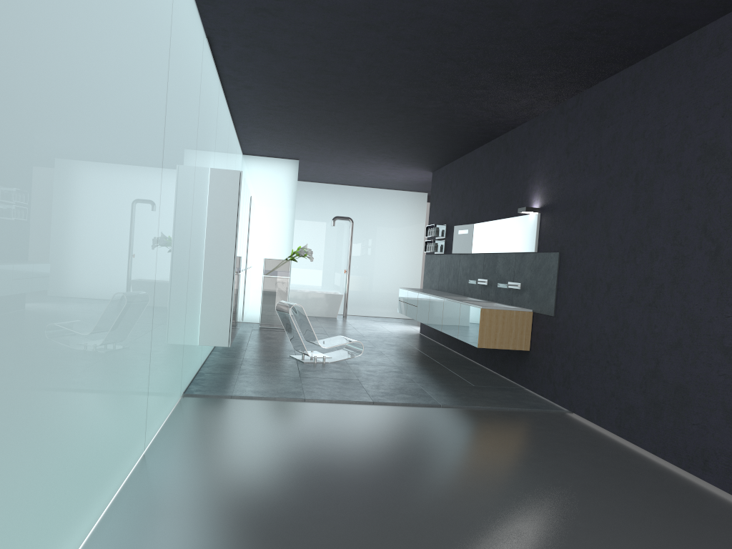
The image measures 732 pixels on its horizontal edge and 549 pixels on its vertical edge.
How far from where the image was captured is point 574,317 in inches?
292

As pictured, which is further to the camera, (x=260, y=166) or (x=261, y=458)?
(x=260, y=166)

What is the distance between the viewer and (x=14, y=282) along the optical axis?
7.08ft

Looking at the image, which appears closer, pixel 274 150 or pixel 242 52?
pixel 242 52

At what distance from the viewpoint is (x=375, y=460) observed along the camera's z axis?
503 cm

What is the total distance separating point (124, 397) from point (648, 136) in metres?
5.26

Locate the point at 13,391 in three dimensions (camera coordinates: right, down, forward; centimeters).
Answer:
(-123, 36, 222)

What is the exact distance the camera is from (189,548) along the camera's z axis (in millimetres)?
3303

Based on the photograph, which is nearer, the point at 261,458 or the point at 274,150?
the point at 261,458

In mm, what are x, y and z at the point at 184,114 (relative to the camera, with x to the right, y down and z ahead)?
(-1592, -1519, 5545)

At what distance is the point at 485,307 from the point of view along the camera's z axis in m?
8.48

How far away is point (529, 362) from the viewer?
28.2 ft

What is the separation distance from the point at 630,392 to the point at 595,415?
2.37 ft

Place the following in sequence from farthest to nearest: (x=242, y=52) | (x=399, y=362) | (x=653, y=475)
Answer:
(x=399, y=362) → (x=242, y=52) → (x=653, y=475)

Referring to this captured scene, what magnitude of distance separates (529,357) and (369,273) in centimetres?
1032

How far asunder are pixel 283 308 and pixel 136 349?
5.26 metres

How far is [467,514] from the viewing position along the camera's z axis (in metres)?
4.06

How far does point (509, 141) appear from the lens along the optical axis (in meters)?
9.95

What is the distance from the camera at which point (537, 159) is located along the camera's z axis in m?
8.80

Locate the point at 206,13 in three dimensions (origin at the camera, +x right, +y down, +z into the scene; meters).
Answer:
(-1.52, -2.61, 6.03)

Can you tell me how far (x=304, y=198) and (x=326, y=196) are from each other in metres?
0.62

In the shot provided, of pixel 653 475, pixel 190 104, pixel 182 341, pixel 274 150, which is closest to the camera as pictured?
pixel 653 475

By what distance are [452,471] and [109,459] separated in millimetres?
2511
